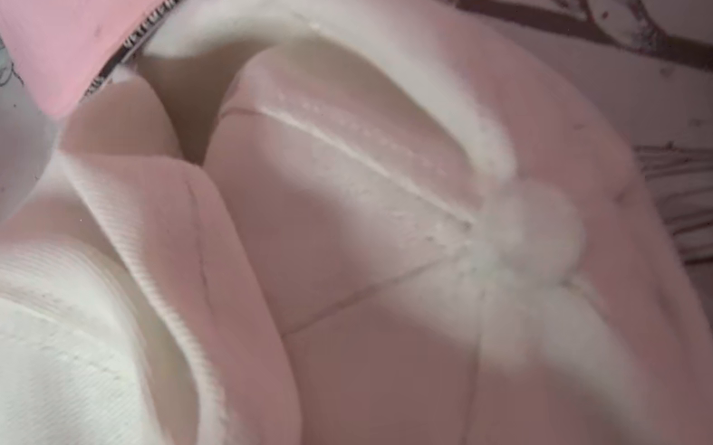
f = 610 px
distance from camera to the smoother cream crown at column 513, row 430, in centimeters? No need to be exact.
About 10 cm.
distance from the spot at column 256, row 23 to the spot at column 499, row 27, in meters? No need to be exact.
About 0.08 m.
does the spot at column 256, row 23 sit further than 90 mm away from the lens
Yes.
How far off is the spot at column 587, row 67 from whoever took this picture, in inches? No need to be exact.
About 7 in.
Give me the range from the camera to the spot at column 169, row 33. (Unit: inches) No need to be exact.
About 6 in.
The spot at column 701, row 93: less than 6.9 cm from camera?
No.
